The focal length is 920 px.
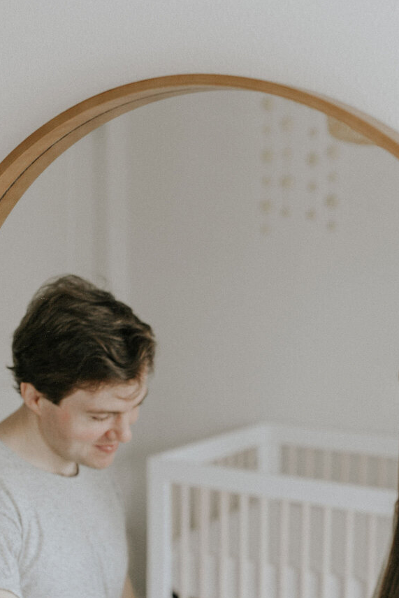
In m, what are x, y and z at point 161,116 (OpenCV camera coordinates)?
(-0.05, -0.25, 1.31)

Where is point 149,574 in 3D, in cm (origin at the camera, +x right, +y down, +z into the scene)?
(-8, 41, 136)

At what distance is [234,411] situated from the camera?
131cm

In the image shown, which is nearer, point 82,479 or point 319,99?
point 319,99

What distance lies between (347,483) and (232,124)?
507mm

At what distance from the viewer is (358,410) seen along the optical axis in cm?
119

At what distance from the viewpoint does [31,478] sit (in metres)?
1.43

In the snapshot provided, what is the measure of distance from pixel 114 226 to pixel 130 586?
543 mm

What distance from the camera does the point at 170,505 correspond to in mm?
1363

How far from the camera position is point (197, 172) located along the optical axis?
130 centimetres

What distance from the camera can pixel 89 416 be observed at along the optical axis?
4.62ft

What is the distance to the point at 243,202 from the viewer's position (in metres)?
1.30

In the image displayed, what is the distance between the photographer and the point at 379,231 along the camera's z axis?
3.89 feet

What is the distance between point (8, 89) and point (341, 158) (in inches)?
19.6

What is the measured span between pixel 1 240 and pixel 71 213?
4.7 inches

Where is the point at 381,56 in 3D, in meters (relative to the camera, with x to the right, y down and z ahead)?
(0.21, -0.28, 1.07)

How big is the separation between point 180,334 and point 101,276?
6.0 inches

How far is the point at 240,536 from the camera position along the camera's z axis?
4.23 ft

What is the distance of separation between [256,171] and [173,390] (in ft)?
1.10
